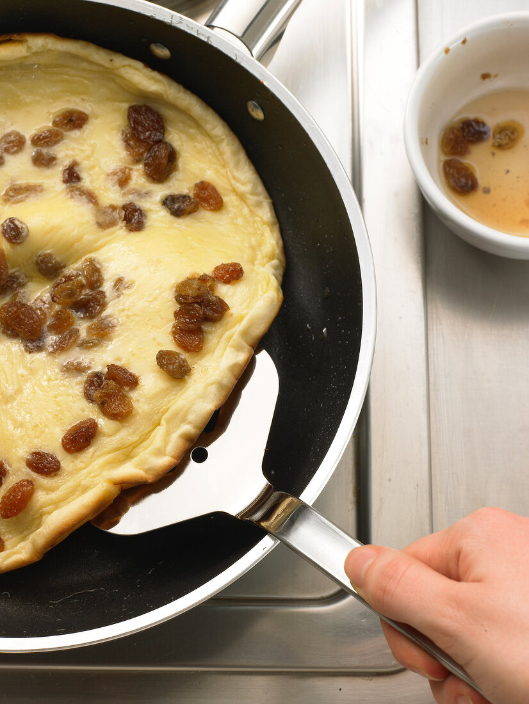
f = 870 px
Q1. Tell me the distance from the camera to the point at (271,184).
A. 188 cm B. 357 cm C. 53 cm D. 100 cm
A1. C.

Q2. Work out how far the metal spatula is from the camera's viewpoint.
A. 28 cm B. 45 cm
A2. B.

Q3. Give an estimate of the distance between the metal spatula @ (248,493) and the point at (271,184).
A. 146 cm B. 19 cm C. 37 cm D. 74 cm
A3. B.

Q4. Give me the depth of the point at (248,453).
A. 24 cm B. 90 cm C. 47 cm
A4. C.

